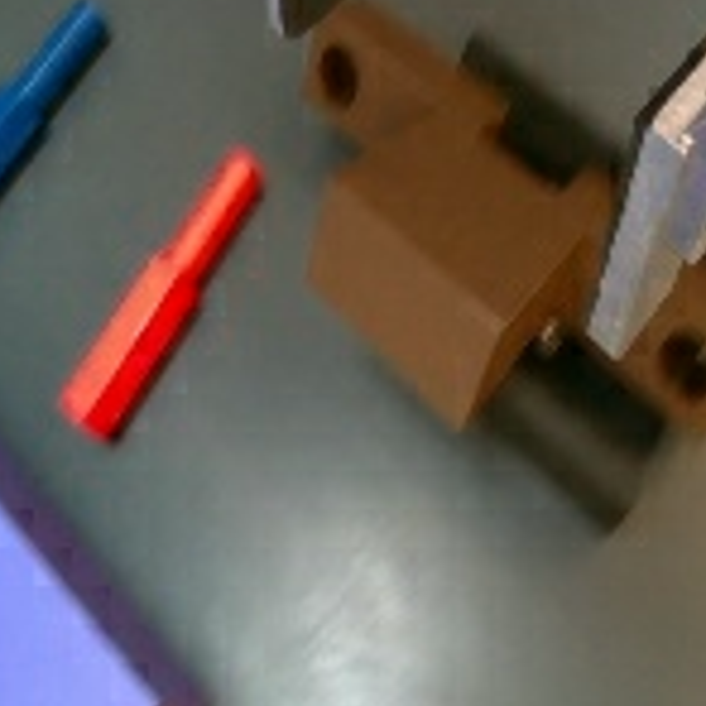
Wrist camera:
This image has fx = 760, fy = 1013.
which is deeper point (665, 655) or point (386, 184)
I'd go with point (665, 655).
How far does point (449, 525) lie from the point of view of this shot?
That's 27.9 cm.
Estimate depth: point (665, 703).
Point (665, 703) sits about 25.4 cm away.
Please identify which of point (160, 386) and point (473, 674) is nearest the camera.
Point (473, 674) is the nearer one.
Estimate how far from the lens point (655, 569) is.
About 26.4 cm from the camera.
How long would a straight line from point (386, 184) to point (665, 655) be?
That's roughly 15.6 cm.
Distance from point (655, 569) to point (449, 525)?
About 7.4 cm.
